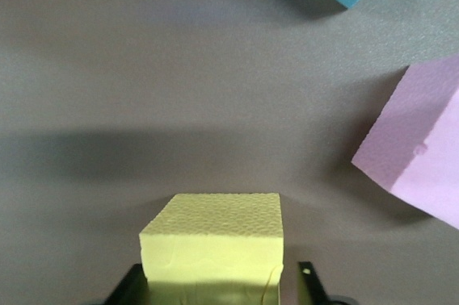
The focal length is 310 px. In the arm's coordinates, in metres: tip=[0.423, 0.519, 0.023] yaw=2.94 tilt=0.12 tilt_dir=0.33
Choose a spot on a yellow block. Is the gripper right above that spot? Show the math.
Yellow block: pixel (213, 261)
Going straight down, the gripper lands at: (223, 271)
Offset right in the picture: about 0.002 m
Offset up in the picture: about 0.025 m
Picture right, in the arm's axes = (cos(yaw), sin(yaw)) = (cos(2.94), sin(2.94)) = (-0.980, 0.200)
Picture up, in the arm's axes = (-sin(yaw), cos(yaw)) = (-0.200, -0.980)
Move = offset right * picture right + offset up * picture up = 0.002 * (-0.980, 0.200) + 0.025 * (-0.200, -0.980) = (-0.007, -0.024) m
New position = tip + move = (0.423, 0.519) + (-0.007, -0.024) = (0.416, 0.495) m
Distance to move = sqrt((-0.007)^2 + (-0.024)^2) = 0.025 m
Lined up (within 0.02 m)? 0.025 >= 0.02, so no
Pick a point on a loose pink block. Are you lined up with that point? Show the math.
Loose pink block: pixel (444, 165)
Going straight down, the gripper lands at: (223, 271)
Offset right in the picture: about 0.088 m
Offset up in the picture: about 0.064 m
Picture right, in the arm's axes = (cos(yaw), sin(yaw)) = (cos(2.94), sin(2.94)) = (-0.980, 0.200)
Picture up, in the arm's axes = (-sin(yaw), cos(yaw)) = (-0.200, -0.980)
Move = offset right * picture right + offset up * picture up = 0.088 * (-0.980, 0.200) + 0.064 * (-0.200, -0.980) = (-0.099, -0.045) m
New position = tip + move = (0.423, 0.519) + (-0.099, -0.045) = (0.324, 0.474) m
Distance to move = sqrt((-0.099)^2 + (-0.045)^2) = 0.109 m
Lined up (within 0.02 m)? 0.109 >= 0.02, so no
